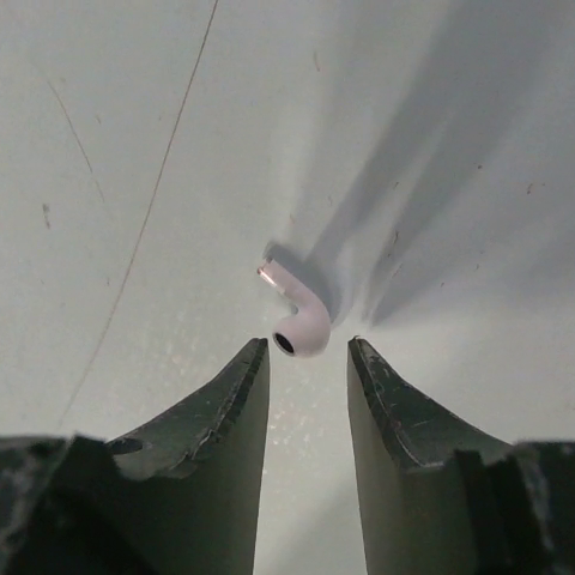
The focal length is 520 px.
Question: What is the current distance between the fingertips and the earbud, in inches? Leave out the unit.
Answer: 0.3

